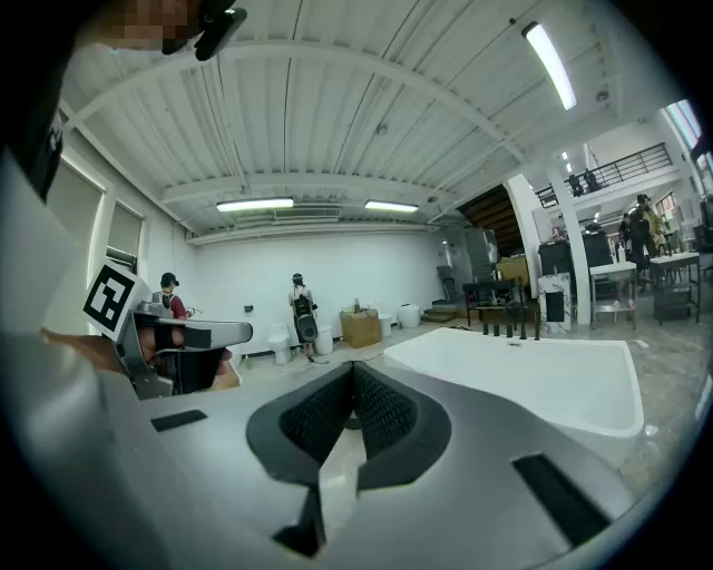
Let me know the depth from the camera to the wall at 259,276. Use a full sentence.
Along the camera's viewing axis, the wall at 259,276 is 3.35 m out.
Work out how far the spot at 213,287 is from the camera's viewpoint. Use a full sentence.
The photo places the spot at 213,287 at a depth of 2.97 m.
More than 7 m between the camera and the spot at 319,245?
No
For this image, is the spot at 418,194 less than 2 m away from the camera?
No
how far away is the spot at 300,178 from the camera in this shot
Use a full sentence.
The spot at 300,178 appears at a camera distance of 2.19 m.
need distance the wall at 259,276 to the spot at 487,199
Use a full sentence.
Measured point to point, the wall at 259,276 and the spot at 487,199 are 5.52 m apart.
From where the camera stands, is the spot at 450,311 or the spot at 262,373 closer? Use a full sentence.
From the camera's viewpoint, the closer of the spot at 450,311 and the spot at 262,373 is the spot at 262,373.
